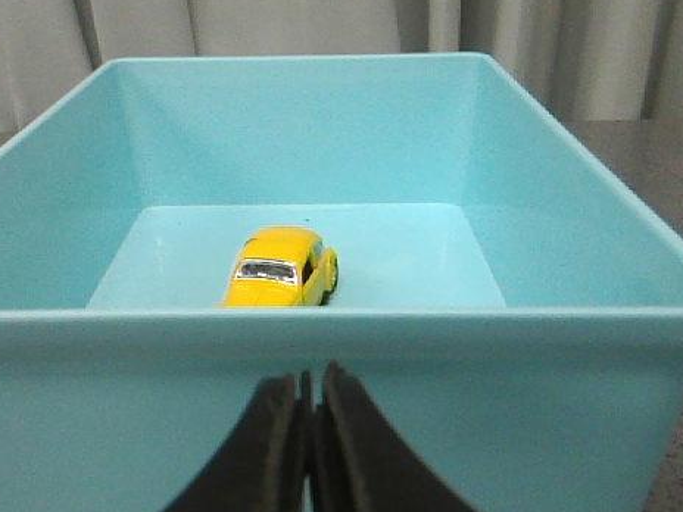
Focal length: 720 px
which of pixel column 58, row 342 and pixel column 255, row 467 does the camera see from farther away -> pixel column 58, row 342
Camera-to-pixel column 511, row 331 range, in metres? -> 0.182 metres
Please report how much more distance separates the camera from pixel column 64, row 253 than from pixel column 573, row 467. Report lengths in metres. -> 0.141 metres
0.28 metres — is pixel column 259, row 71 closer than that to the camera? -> no
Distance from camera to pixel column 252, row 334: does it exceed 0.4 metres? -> no
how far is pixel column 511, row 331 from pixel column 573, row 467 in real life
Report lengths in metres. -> 0.054 metres
